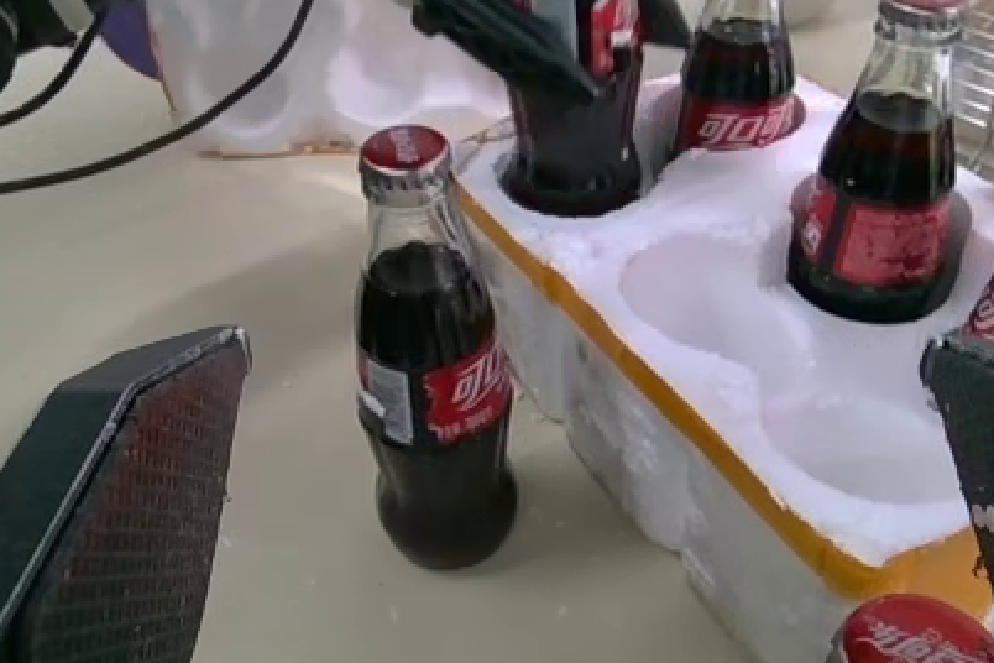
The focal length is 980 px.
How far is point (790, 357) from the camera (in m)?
0.361
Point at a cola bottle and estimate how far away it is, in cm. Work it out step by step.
Pixel: (433, 364)
Edge pixels: (359, 350), (497, 344)
Span in the image = √((497 − 359)² + (350 − 344)²) = 138 px
True span ≈ 4.7 cm
Distance = focal length × true span ÷ span in the image = 980 × 4.7 ÷ 138 = 33.4 cm
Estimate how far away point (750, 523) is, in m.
0.292
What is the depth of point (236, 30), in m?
0.551
